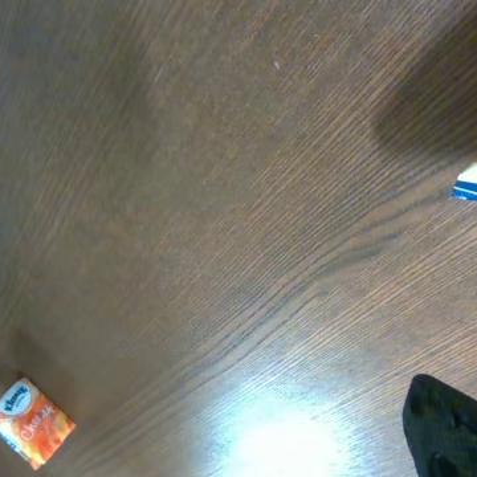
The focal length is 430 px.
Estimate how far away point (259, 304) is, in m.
0.302
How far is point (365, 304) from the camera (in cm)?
27.1
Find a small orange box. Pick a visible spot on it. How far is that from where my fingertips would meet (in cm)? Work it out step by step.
Where the fingertips would meet: at (196, 395), depth ≈ 9.5 cm
Small orange box: at (35, 425), depth ≈ 43.0 cm
Forward = object depth - fingertip depth = 43.0 - 9.5 = 33.5 cm
Right of the fingertips ≈ -16.3 cm
Down from the fingertips ≈ 15.5 cm
Straight-line distance = sqrt(forward^2 + right^2 + down^2) = sqrt(33.5^2 + (-16.3)^2 + 15.5^2) = 40.4 cm
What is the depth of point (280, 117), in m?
0.244
